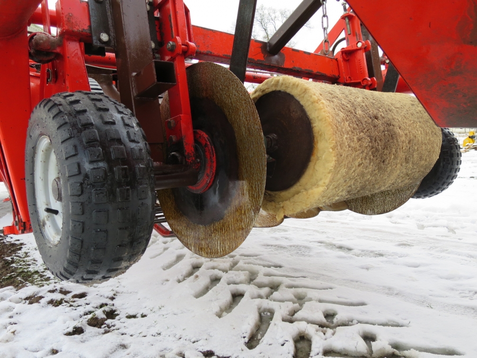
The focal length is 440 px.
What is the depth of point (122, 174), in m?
0.787
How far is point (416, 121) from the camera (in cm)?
112.0
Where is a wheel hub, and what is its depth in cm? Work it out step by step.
Location: (48, 191)
Edge pixels: (43, 136), (53, 244)
Span in the image = sqrt((53 - 43)^2 + (244 - 136)^2) = 108 px
Real span: about 23.0 cm
Depth = focal length * real span / span in the image = 440 * 23.0 / 108 = 93.7 cm
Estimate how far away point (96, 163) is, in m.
0.777
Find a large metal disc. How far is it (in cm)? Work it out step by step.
Location: (232, 172)
Edge pixels: (213, 256), (226, 70)
Span in the image = sqrt((226 - 213)^2 + (256 - 70)^2) = 186 px
Real span: about 44.7 cm
Depth = focal length * real span / span in the image = 440 * 44.7 / 186 = 105.7 cm
